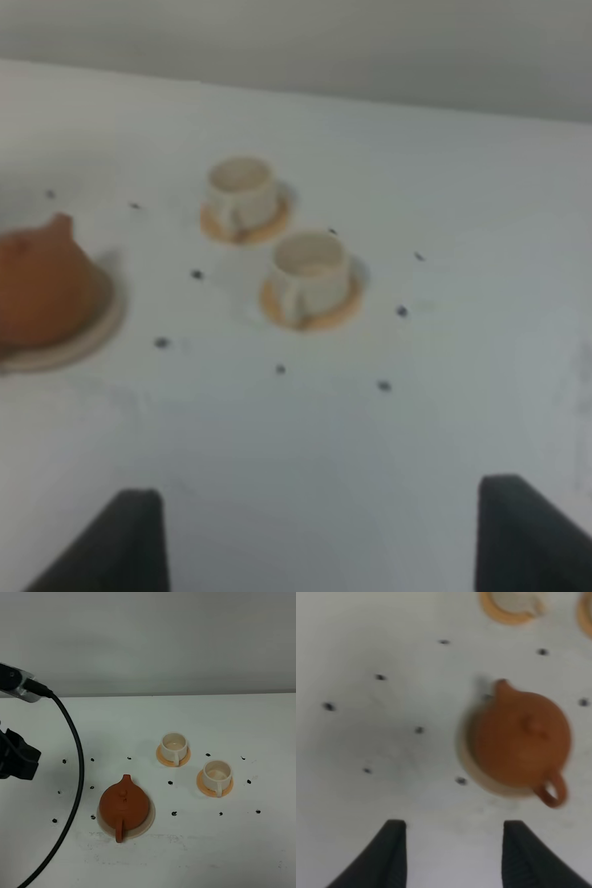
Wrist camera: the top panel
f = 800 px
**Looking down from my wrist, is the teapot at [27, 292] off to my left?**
yes

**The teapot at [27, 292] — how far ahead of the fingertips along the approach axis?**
about 39.0 cm

